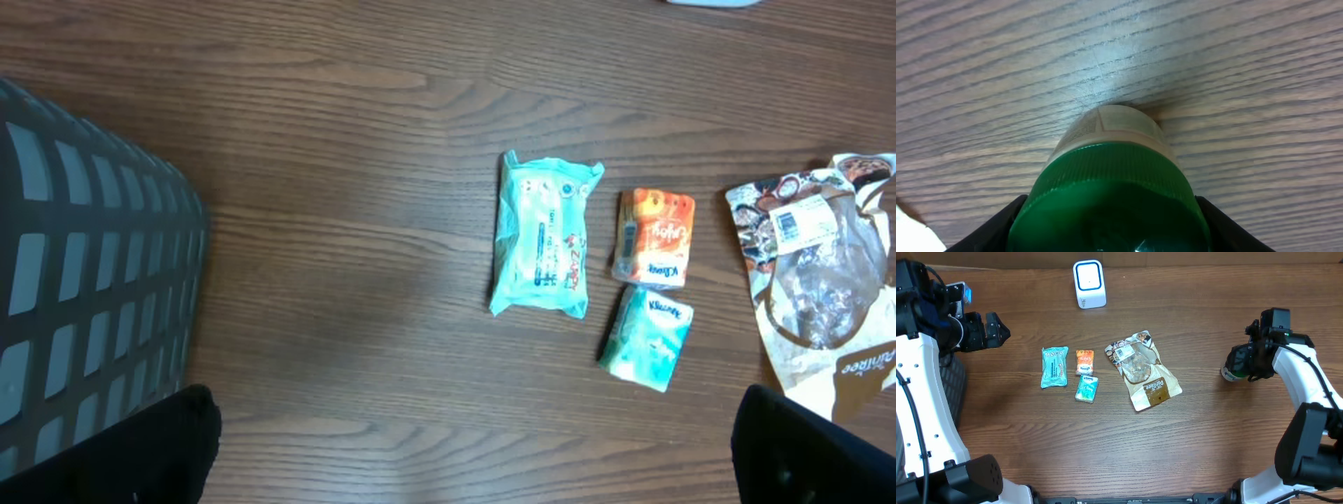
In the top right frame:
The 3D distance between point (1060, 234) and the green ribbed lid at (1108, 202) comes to 0.018 m.
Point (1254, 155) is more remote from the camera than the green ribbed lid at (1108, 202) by 0.085 m.
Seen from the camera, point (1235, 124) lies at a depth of 0.147 m.
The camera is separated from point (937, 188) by 0.171 m.
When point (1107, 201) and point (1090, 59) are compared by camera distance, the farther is point (1090, 59).
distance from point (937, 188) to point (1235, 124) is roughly 0.221 m
